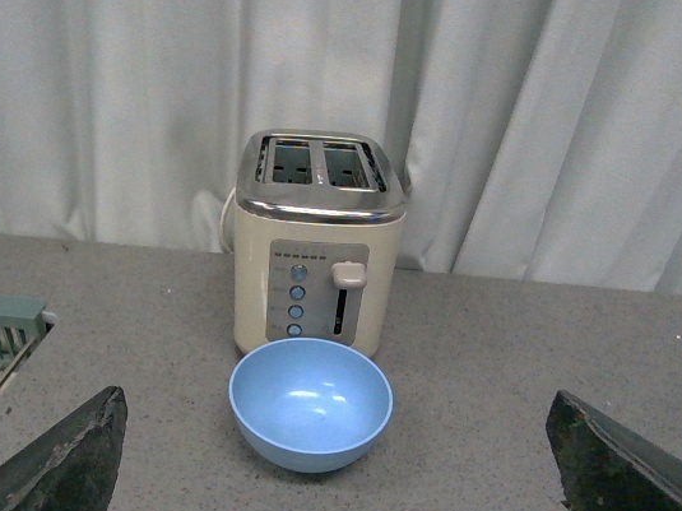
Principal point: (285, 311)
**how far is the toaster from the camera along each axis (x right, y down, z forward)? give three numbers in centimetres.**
(4.2, -9.5, 42.7)

